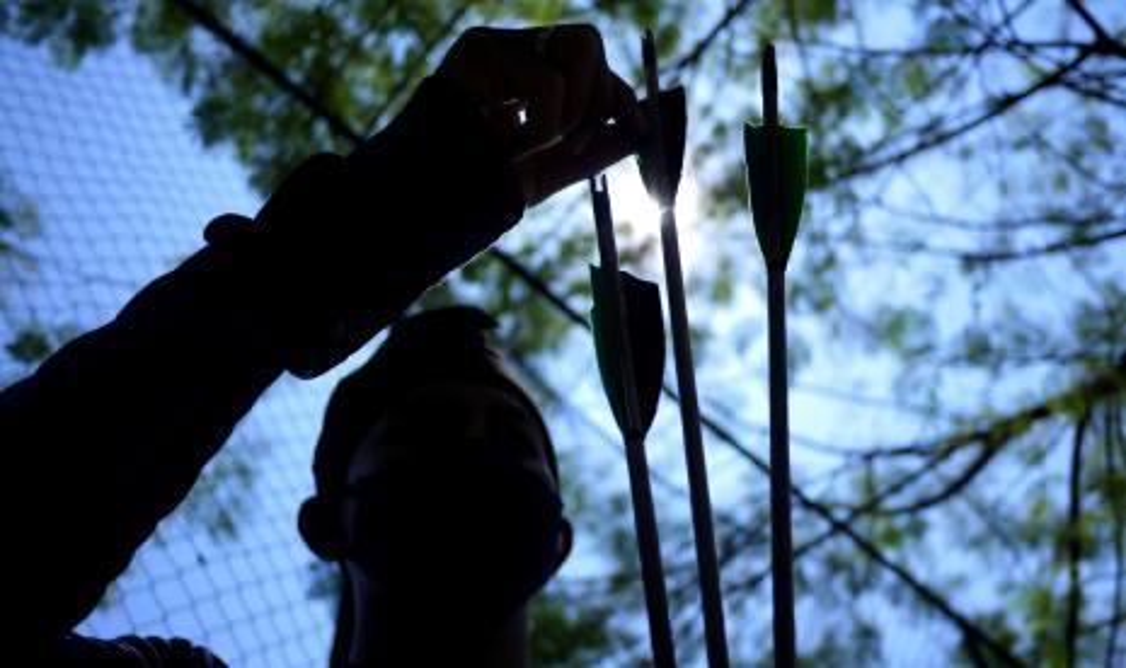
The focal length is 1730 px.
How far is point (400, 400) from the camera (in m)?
1.007
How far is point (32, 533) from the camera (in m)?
0.547
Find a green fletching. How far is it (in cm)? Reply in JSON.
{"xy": [638, 344], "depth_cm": 75.5}
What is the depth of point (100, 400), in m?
0.563
